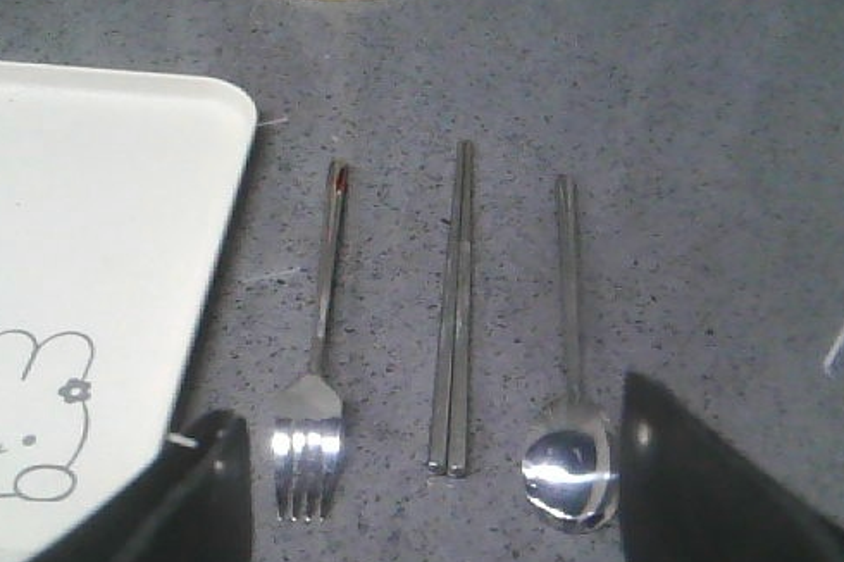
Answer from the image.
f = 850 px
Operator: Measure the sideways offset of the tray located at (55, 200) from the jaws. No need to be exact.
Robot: Left by 17 cm
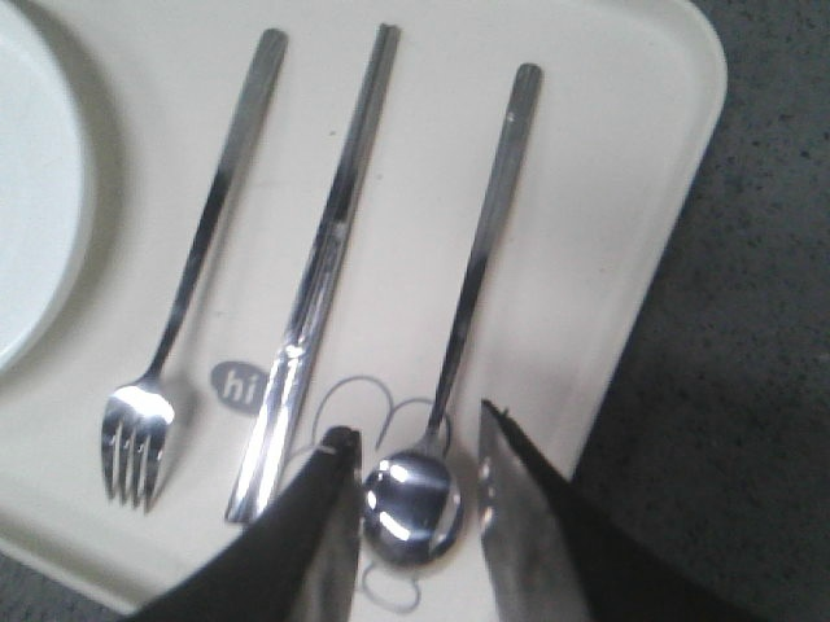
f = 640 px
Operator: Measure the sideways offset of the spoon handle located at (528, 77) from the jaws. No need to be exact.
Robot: Right by 4 cm
